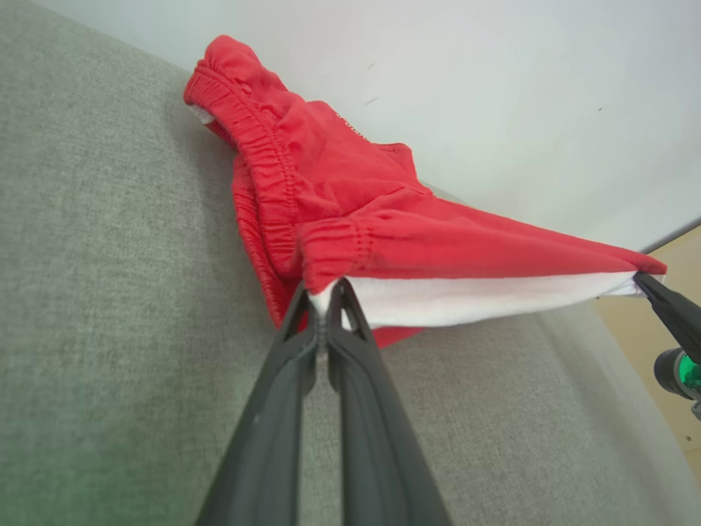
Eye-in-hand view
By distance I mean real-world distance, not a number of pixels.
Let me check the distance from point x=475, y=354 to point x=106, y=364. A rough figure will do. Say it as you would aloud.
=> twenty-two centimetres
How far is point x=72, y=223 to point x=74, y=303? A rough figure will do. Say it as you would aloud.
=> three centimetres
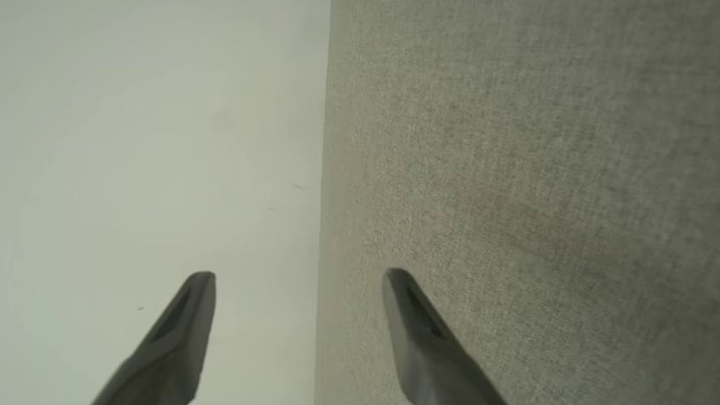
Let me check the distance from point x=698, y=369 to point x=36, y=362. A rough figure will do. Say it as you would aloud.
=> seventy-seven centimetres
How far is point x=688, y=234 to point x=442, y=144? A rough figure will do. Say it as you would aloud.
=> ten centimetres
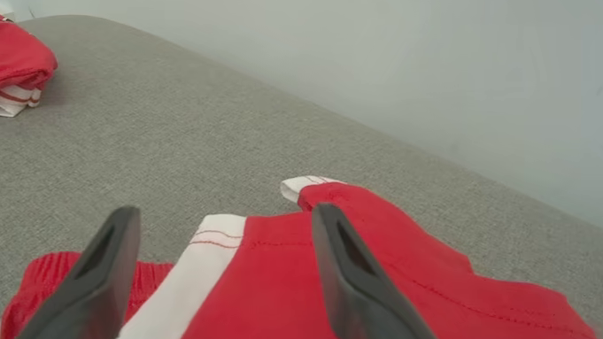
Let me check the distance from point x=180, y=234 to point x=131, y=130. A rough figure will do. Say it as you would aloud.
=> eleven centimetres
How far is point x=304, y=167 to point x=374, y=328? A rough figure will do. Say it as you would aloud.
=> twenty-two centimetres
